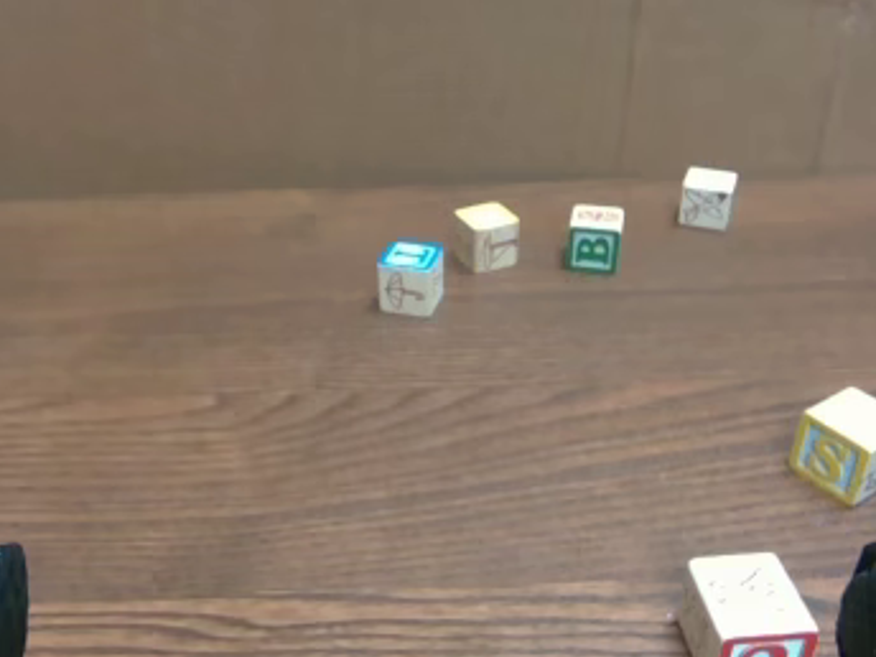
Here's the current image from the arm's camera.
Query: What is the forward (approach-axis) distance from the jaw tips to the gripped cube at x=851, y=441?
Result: 0.188 metres.
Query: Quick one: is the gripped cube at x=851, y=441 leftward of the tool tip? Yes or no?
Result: No.
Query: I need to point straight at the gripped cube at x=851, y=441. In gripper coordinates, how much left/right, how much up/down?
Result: Right by 0.174 metres, down by 0.117 metres.
